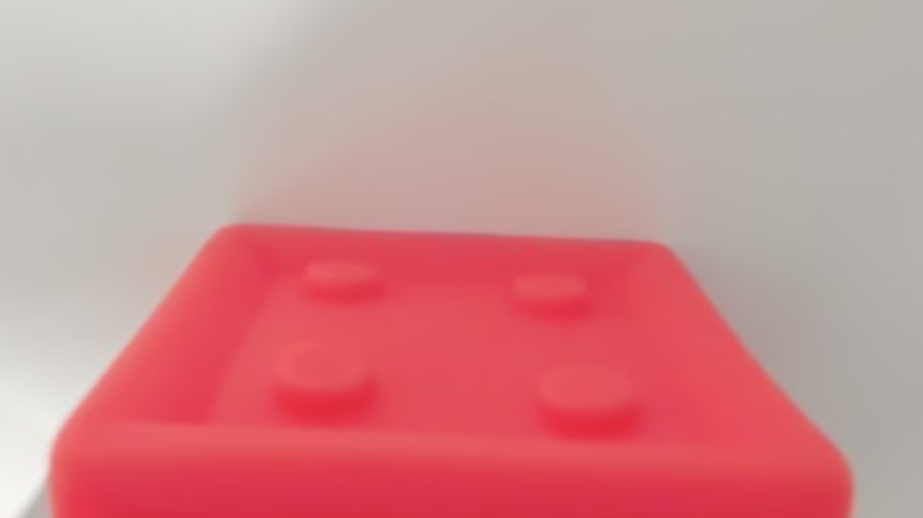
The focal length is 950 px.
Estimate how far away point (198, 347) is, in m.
0.081
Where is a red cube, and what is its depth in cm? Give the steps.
Location: (381, 466)
Edge pixels: (55, 463), (844, 463)
Size in the image = 844 - 55 = 789 px
Physical size ~ 5.5 cm
Depth = focal length * physical size / size in the image = 950 * 5.5 / 789 = 6.6 cm
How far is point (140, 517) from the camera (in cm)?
6.7
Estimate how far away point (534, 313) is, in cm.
9.3
